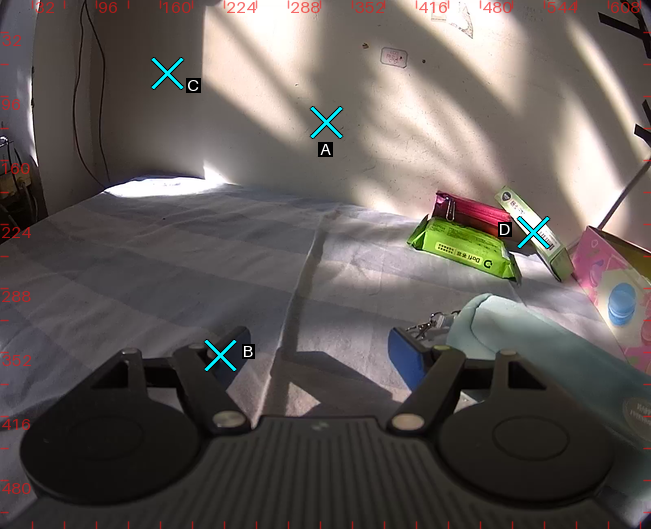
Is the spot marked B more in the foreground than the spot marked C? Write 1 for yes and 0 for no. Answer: 1
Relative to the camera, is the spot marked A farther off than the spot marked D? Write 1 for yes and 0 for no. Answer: 1
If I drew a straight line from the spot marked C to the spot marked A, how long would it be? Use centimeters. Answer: 28.5 cm
